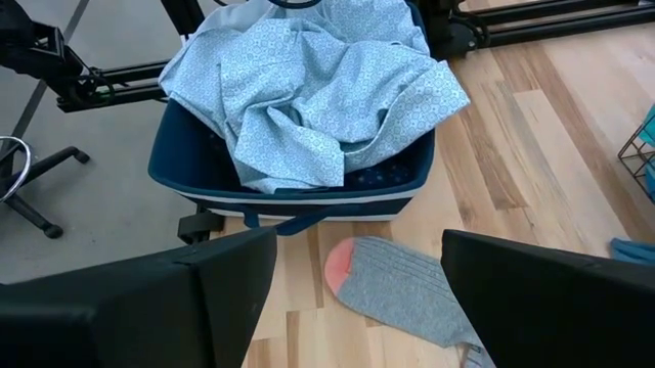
Give me the range from the camera to the sock at pixel (402, 291). (in mm)
Answer: roughly 370 millimetres
Tell me the distance from the viewpoint to the point at (227, 128). (in mm)
Answer: roughly 361 millimetres
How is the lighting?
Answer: The scene is brightly and fairly evenly lit.
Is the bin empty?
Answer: No, there's fabric in it.
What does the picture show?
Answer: A robot's or hand-held gripper's black jaws are over a wooden surface with a grey and pink sock and a dark blue bin holding light blue patterned fabric.
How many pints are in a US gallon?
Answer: There are 8 pints in a US gallon.
